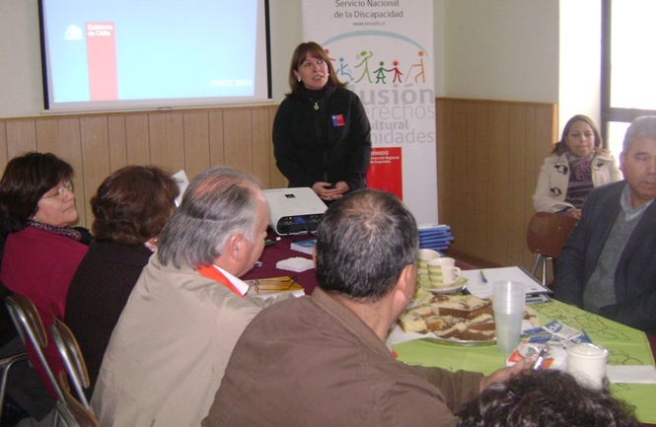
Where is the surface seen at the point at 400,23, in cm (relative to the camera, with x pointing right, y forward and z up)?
(54, 527, 142)

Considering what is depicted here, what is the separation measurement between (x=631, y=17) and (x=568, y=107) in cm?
68

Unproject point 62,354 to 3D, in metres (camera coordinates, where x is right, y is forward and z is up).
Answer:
(-0.73, 1.96, -0.39)

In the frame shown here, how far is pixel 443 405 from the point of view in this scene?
3.83 ft

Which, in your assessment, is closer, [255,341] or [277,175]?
[255,341]

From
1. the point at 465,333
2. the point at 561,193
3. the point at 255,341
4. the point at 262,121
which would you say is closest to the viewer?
the point at 255,341

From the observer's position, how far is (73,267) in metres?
2.43

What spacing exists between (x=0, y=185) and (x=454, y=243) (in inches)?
169

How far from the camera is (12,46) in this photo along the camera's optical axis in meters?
4.64

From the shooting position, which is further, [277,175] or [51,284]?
[277,175]

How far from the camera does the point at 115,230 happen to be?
7.16ft

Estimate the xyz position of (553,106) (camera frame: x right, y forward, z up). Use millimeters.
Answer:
(1526, 4781, 720)

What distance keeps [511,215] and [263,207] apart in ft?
12.8

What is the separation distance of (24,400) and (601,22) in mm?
4110

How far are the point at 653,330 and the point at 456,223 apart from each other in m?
3.88

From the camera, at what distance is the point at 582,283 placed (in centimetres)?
268

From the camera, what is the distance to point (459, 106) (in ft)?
19.2

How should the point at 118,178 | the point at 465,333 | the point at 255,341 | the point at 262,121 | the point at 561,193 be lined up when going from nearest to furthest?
1. the point at 255,341
2. the point at 465,333
3. the point at 118,178
4. the point at 561,193
5. the point at 262,121

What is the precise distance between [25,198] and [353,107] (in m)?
2.29

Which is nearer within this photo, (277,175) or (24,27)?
(24,27)

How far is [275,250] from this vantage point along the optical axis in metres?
3.01

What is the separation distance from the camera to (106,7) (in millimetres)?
4773

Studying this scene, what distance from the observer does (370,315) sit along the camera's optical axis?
1343 mm
